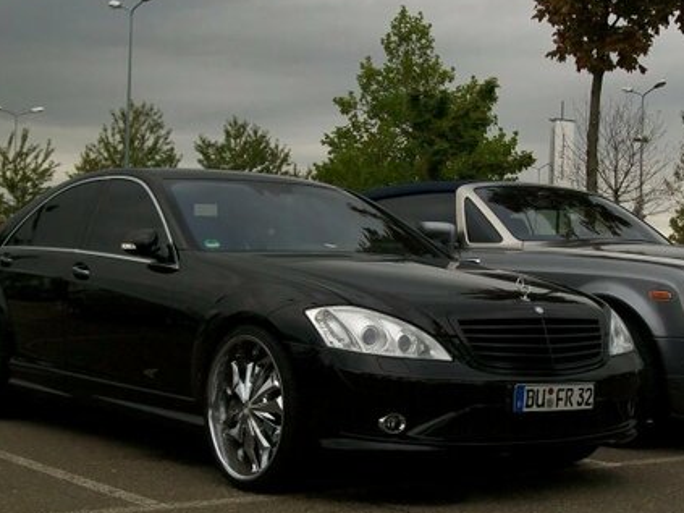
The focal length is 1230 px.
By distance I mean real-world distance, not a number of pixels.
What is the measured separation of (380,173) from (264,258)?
29443 mm

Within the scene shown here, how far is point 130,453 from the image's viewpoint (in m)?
6.43

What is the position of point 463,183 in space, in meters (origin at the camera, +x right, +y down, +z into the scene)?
(0.87, -0.52, 8.77)

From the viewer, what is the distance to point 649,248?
7.83m

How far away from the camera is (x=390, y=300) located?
5204 millimetres

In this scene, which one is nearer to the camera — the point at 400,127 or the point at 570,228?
the point at 570,228

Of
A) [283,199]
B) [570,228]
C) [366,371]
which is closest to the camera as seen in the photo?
[366,371]

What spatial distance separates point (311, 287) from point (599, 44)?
1178 cm

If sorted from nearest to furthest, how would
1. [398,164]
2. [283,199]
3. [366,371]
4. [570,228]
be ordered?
[366,371] < [283,199] < [570,228] < [398,164]

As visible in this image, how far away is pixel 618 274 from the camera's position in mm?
7056

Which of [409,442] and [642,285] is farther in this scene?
[642,285]

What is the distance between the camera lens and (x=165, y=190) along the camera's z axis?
6552 millimetres

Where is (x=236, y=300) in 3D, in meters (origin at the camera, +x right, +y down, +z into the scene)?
(-0.47, 0.19, 5.53)

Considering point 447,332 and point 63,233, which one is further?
point 63,233

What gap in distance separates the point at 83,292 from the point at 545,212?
3377mm

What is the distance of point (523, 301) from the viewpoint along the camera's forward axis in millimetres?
5385

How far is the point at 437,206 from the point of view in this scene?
29.0 ft

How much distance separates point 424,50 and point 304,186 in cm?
3064

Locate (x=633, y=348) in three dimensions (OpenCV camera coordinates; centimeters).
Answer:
(141, 45, 590)

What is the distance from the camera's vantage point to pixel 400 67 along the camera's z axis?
36.8m

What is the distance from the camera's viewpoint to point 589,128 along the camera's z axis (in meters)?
17.1

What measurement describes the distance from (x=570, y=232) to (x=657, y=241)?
0.67 metres

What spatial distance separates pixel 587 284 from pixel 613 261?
0.70ft
